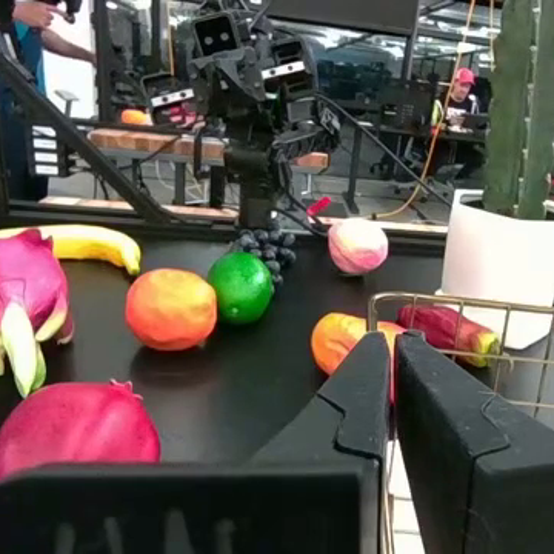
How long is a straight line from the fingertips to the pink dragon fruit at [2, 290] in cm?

Close to 37.0 cm.

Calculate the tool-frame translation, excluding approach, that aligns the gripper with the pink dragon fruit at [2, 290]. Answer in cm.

The in-plane displacement from the gripper axis to the pink dragon fruit at [2, 290] amounts to 26.8 cm to the left and 8.4 cm down.

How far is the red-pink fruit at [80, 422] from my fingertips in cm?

Close to 19.6 cm.

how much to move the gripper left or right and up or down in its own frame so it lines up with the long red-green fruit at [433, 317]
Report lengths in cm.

Move the gripper 7.0 cm to the right and 16.3 cm down.

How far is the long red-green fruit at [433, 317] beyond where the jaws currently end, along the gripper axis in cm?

36.1 cm or so.

